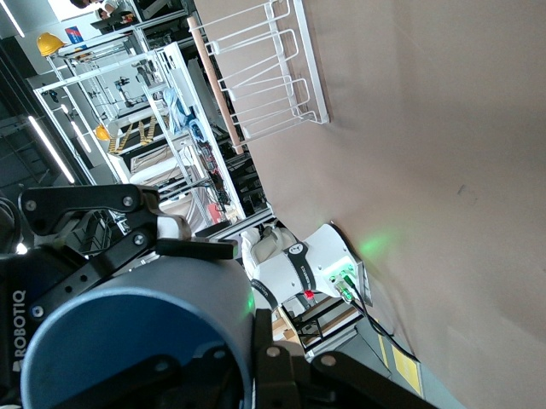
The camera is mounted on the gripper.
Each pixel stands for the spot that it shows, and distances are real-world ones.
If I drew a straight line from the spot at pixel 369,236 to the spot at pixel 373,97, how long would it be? roughly 33.4 cm
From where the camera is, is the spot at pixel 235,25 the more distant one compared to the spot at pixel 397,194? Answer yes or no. yes
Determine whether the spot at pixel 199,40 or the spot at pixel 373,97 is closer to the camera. the spot at pixel 373,97
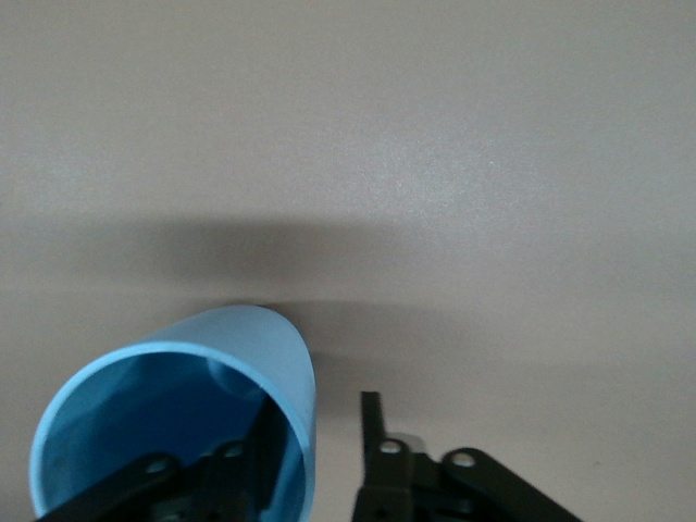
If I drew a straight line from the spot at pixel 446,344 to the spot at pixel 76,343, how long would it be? roughly 18.9 cm
